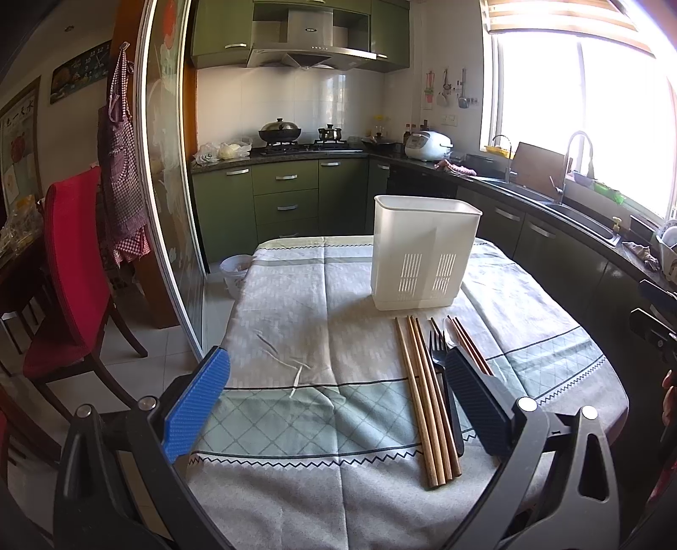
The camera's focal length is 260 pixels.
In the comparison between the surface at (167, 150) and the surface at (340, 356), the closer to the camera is the surface at (340, 356).
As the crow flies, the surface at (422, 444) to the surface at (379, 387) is 8.5 centimeters.
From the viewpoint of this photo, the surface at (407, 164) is 144.9 centimeters away.
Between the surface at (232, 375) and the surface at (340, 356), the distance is 13.5 centimeters.
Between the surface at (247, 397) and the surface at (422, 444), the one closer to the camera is the surface at (422, 444).
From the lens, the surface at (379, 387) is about 27.2 centimeters away.
